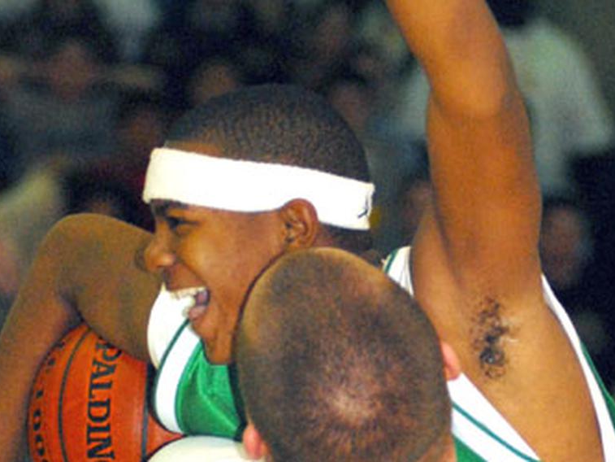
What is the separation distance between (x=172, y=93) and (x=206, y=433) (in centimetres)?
476

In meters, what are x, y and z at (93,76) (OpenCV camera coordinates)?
(-0.79, -0.57, 10.70)

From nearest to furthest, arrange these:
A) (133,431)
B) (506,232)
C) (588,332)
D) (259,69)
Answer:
(506,232), (133,431), (588,332), (259,69)

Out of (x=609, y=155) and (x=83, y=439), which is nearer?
(x=83, y=439)

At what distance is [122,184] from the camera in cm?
862

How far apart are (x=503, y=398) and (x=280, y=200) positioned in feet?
1.78

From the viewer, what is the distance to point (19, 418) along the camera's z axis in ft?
21.5

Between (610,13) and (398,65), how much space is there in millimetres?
1325

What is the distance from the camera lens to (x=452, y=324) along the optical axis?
4.82m

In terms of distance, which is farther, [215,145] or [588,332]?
[588,332]

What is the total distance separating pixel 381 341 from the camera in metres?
3.73

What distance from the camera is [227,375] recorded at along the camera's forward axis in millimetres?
5707

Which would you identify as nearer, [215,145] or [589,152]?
[215,145]

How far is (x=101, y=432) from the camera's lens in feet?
19.7

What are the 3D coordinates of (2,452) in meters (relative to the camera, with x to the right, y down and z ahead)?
(-0.69, 0.50, 6.56)

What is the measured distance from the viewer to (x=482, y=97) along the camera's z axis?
13.8 feet

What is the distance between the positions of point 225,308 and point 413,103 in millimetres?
6087

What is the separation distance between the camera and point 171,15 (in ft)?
39.2

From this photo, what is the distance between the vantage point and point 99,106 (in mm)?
10685

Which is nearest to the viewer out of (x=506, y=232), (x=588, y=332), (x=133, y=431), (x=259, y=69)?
(x=506, y=232)

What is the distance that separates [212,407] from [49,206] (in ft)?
10.7

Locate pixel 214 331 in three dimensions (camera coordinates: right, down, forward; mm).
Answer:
(-164, 178, 5128)

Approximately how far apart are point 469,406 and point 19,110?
591cm
